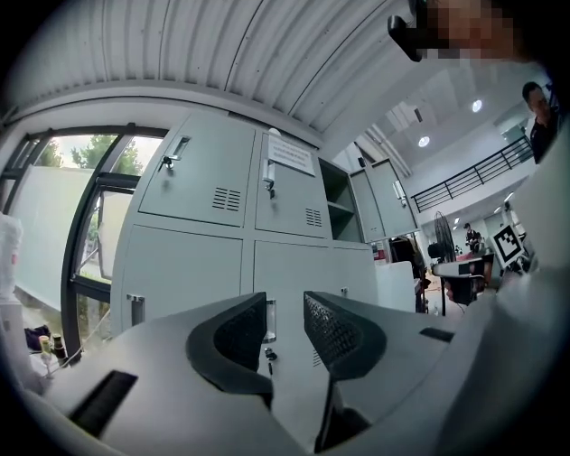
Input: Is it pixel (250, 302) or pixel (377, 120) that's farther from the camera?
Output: pixel (377, 120)
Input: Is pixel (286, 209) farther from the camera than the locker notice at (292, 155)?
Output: No
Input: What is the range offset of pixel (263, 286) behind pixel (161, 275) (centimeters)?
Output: 10.2
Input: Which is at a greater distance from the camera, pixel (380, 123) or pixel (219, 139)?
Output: pixel (380, 123)
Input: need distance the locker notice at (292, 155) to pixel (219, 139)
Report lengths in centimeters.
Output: 28.6
